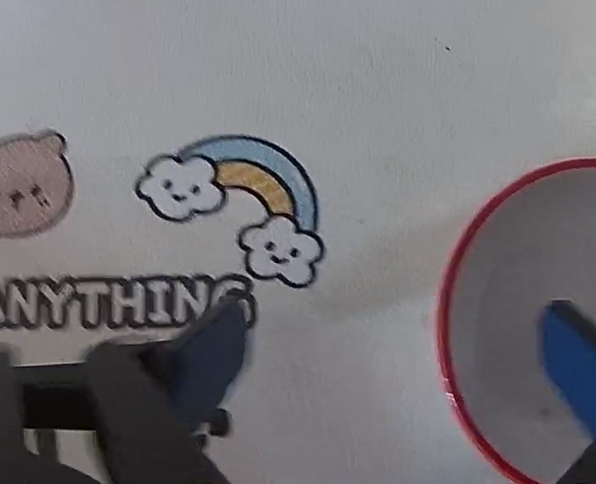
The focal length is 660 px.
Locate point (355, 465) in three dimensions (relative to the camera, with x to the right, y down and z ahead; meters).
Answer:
(0.014, 0.061, 0.172)

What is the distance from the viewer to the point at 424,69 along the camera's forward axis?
0.647 ft

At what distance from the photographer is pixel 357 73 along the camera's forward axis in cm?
19.7

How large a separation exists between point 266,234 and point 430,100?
65 mm

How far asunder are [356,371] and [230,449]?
0.041m

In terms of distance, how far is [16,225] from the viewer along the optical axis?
0.606ft

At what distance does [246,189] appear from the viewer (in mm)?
189

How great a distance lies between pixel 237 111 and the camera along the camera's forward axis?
19.3cm

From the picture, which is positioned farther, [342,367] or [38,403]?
[342,367]

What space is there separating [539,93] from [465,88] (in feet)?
0.082

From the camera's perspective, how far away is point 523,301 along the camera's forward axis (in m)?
0.165

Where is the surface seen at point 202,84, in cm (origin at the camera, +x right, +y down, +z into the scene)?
(-3.0, -4.7, 19.5)

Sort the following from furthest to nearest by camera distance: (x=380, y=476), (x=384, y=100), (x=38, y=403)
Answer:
(x=384, y=100) > (x=380, y=476) > (x=38, y=403)

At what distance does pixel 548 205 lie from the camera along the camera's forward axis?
15.9 centimetres

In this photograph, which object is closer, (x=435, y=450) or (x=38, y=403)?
(x=38, y=403)

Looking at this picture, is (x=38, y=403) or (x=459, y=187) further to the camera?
(x=459, y=187)

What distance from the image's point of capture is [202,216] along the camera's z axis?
0.613 ft

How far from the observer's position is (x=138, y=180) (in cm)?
18.8

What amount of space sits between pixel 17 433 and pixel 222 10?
159 mm

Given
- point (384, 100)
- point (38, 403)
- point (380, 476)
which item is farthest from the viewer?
point (384, 100)

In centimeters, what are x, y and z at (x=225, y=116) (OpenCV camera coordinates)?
(-2.2, -3.7, 19.3)

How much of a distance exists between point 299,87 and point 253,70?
0.61 inches

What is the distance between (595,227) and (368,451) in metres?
0.086
